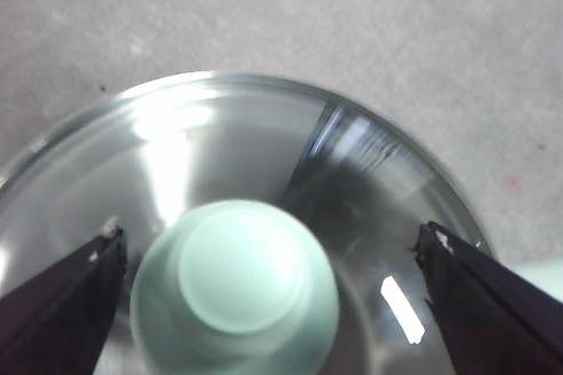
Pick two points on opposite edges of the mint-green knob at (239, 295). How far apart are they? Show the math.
Actual size: about 4.9 cm
Edges: (132, 295), (336, 295)
Size in pixels = 336 - 132 = 204 px
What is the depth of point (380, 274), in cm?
19.1
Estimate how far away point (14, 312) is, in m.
0.085
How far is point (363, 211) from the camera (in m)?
0.192
